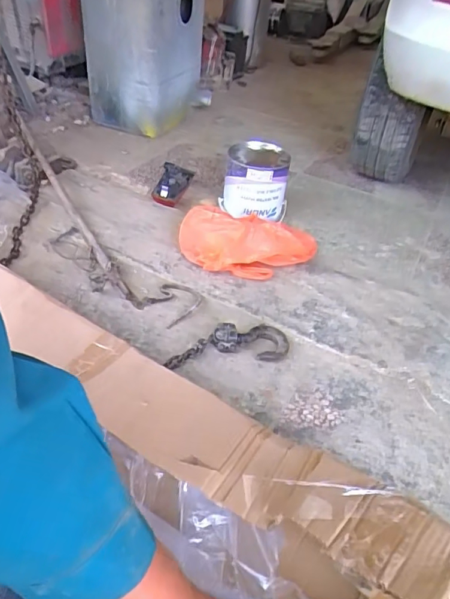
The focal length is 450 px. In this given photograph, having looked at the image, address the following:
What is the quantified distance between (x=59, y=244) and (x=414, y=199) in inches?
38.46

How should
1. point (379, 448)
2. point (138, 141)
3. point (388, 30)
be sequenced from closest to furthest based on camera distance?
point (379, 448)
point (388, 30)
point (138, 141)

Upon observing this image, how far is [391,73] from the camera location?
0.955 m

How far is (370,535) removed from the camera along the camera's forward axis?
0.402 metres

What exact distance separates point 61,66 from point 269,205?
1.271 metres

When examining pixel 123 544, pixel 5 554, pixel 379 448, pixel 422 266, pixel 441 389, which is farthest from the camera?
pixel 422 266

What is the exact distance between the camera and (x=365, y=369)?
0.767 metres

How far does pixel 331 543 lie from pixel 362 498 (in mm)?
57

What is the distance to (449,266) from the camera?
104.3cm

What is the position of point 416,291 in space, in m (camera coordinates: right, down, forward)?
(0.402, -0.017, 0.948)

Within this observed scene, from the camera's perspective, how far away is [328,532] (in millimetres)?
396

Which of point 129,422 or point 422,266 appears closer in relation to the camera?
point 129,422

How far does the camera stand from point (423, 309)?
89.0 centimetres

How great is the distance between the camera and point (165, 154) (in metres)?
1.439

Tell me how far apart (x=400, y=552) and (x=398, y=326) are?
0.524 m

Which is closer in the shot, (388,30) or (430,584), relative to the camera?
(430,584)

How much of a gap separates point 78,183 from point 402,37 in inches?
32.92

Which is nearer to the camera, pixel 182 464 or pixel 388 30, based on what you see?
pixel 182 464

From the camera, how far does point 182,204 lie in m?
1.193

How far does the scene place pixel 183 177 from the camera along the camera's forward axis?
115.8cm

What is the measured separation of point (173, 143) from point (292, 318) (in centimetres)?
85.9

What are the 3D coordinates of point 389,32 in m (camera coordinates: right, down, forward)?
(0.338, -0.550, 0.931)

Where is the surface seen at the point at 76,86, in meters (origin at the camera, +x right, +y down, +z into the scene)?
(-0.620, -0.887, 1.884)
